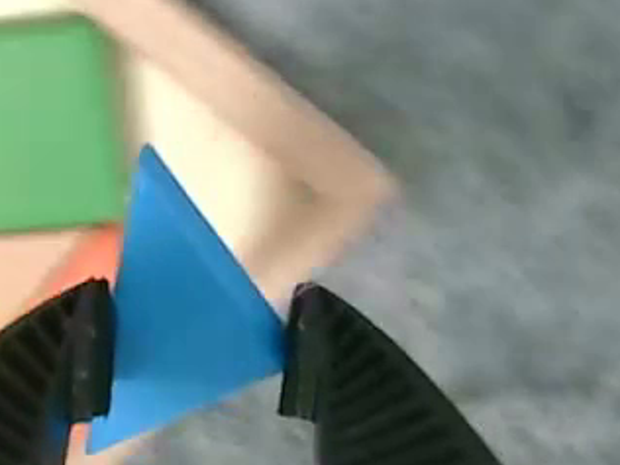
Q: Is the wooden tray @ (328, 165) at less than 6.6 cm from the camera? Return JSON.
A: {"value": false}
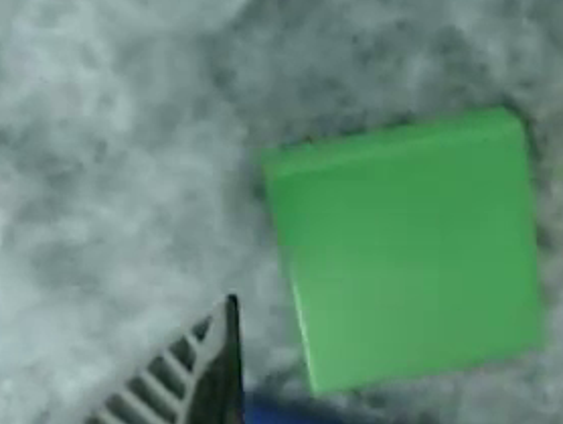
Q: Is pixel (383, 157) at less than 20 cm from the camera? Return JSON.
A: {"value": true}
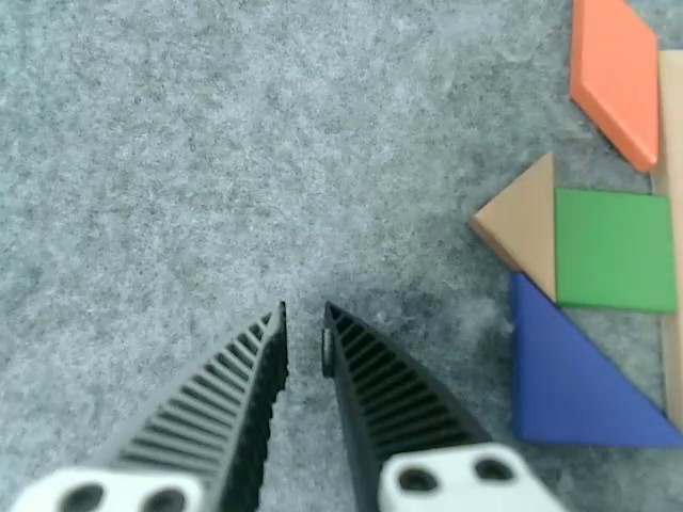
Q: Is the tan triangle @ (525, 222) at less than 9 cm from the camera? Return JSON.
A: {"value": false}
